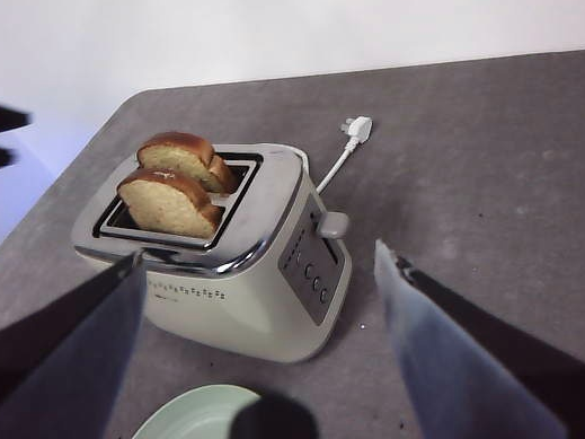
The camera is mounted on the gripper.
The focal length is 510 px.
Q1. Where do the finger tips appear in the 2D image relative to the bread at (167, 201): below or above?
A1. In the 2D image, the finger tips are below the bread at (167, 201).

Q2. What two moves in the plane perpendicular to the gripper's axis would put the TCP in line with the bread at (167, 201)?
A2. Move 89 mm left and 127 mm down.

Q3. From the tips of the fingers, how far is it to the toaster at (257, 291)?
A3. About 310 mm from the toaster at (257, 291).

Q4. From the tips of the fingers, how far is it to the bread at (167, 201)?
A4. About 347 mm from the bread at (167, 201).

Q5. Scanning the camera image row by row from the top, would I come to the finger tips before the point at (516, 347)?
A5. Yes.

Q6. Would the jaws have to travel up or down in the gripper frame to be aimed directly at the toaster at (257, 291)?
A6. The gripper should go down.

